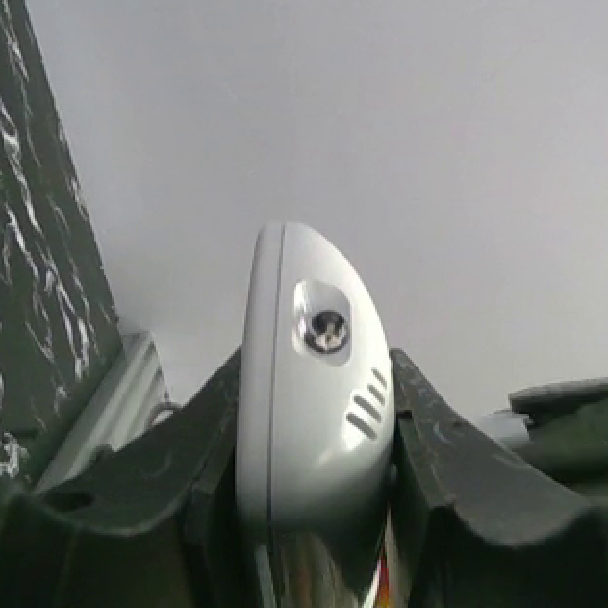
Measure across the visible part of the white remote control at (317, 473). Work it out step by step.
True size ≈ 1.9 cm
Edge pixels: (236, 468), (387, 478)
Apparent size = √((387 − 236)² + (478 − 468)²) = 151 px
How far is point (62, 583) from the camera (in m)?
0.04
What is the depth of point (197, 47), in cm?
70.9
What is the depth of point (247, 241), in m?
0.77
